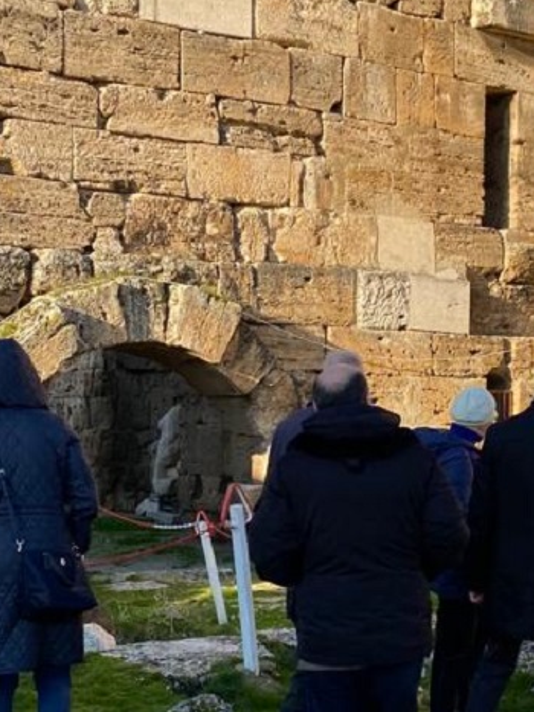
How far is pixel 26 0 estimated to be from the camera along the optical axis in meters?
9.56

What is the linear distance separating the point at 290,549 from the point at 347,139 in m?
7.05

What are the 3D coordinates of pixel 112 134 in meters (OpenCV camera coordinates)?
(-1.10, -1.58, 9.78)

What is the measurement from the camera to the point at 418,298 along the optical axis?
10.7 m

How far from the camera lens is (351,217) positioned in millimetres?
10566

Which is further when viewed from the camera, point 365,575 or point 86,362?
point 86,362

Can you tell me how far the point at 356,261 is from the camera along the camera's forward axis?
34.5 ft

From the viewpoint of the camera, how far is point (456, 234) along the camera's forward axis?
11.0 meters

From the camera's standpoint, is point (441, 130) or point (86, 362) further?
point (86, 362)

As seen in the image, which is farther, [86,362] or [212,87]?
[86,362]

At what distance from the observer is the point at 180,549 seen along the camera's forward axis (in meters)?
10.7

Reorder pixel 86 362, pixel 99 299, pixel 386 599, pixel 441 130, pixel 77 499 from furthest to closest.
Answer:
1. pixel 86 362
2. pixel 441 130
3. pixel 99 299
4. pixel 77 499
5. pixel 386 599

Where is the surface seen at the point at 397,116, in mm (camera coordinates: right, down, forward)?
(1067, -1947, 10816)

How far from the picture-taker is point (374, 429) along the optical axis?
397cm

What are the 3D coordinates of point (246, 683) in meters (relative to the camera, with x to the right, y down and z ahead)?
(-0.09, 1.50, 6.06)

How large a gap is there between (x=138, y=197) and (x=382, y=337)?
7.26 ft

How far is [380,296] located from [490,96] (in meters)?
2.37

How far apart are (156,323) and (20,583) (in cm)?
477

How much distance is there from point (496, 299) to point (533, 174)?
1168mm

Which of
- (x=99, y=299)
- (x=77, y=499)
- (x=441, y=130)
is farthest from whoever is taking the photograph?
(x=441, y=130)

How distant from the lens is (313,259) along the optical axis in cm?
1038

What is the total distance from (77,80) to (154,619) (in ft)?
13.3

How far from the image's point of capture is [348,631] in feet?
12.6
